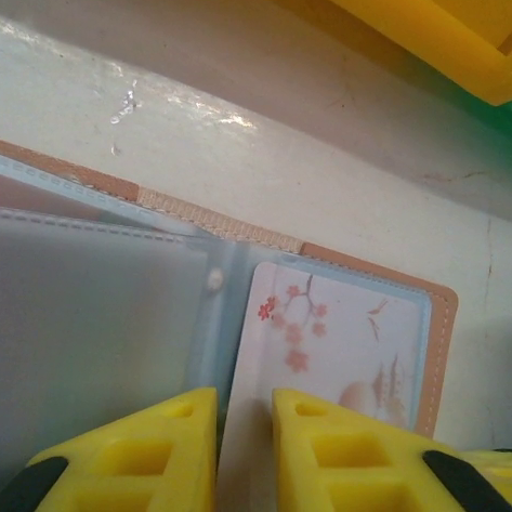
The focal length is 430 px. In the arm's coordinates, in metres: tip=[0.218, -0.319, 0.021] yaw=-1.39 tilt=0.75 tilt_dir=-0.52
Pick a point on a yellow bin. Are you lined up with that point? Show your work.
Yellow bin: at (493, 41)
Spot straight below the gripper: (236, 406)
Gap right in the image ~ 0.053 m
Gap up in the image ~ 0.085 m
Image right, in the arm's axes = (cos(yaw), sin(yaw)) = (cos(-1.39), sin(-1.39)) = (0.180, -0.984)
Image up, in the arm's axes = (-sin(yaw), cos(yaw)) = (0.984, 0.180)
Move = gap right * image right + gap up * image up = 0.053 * (0.180, -0.984) + 0.085 * (0.984, 0.180) = (0.093, -0.037) m
Target = tip + move = (0.218, -0.319) + (0.093, -0.037) = (0.311, -0.356) m
Distance to move = sqrt(0.093**2 + (-0.037)**2) = 0.100 m
Lined up (within 0.02 m)? 0.100 >= 0.02, so no
